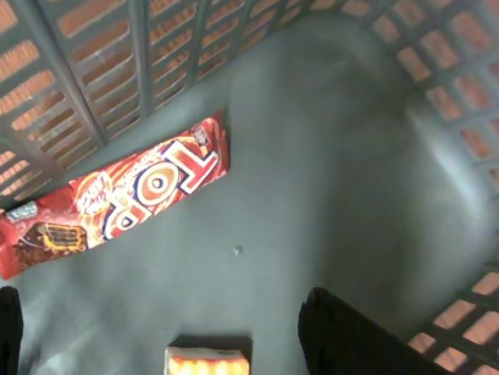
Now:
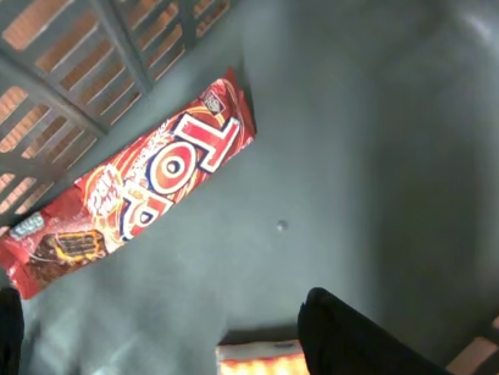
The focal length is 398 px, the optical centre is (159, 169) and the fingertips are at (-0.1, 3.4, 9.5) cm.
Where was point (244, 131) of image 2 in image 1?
[221, 164]
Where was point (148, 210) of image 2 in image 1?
[129, 216]
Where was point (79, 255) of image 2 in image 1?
[63, 246]
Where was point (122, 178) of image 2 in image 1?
[113, 185]
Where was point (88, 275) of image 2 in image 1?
[64, 266]
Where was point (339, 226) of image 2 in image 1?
[286, 259]
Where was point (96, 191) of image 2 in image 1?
[88, 192]
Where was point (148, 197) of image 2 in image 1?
[132, 205]
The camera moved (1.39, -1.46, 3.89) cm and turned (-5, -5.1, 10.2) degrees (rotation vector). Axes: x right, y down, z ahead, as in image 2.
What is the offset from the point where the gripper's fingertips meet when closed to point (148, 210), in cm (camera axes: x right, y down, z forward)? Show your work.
In image 1: (129, 216)
Lens distortion: small
Without the rotation = (129, 216) rotated by (5, 5.1, -10.2) degrees = (170, 183)
Disparity in y = 183 − 210 = -27 px
Pixels from centre = 183 − 169 = 14 px
Depth = (focal length × move down − pixels from centre × move ahead) / disparity = (398 × (-1.46) − 14 × 3.89) / (-27) = (-581.08 − 54.46) / (-27) = -635.54 / (-27) = 23.5 cm
Right of the camera = (x − centre x) × depth / focal length = (148 − 159) × 23.5 / 398 = -0.6 cm
Down from the camera = (y − centre y) × depth / focal length = (210 − 169) × 23.5 / 398 = 2.4 cm
Offset = (right, down, depth) − fingertips = (-0.6, 2.4, 23.5) − (-0.1, 3.4, 9.5) = (-0.5, -1.0, 14.0) cm
Would the fingertips close on that exact spot? no
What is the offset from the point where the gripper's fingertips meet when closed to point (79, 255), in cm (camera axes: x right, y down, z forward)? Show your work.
In image 1: (63, 246)
Lens distortion: small
Without the rotation = (63, 246) rotated by (5, 5.1, -10.2) degrees = (112, 222)
Disparity in x = 112 − 79 = 33 px
Pixels from centre = 112 − 159 = -47 px
Depth = (focal length × move right − pixels from centre × move ahead) / disparity = (398 × 1.39 − (-47) × 3.89) / 33 = (553.22 − (-182.83)) / 33 = 736.05 / 33 = 22.3 cm
Right of the camera = (x − centre x) × depth / focal length = (79 − 159) × 22.3 / 398 = -4.5 cm
Down from the camera = (y − centre y) × depth / focal length = (255 − 169) × 22.3 / 398 = 4.8 cm
Offset = (right, down, depth) − fingertips = (-4.5, 4.8, 22.3) − (-0.1, 3.4, 9.5) = (-4.4, 1.4, 12.8) cm
Would the fingertips close on that exact spot? no
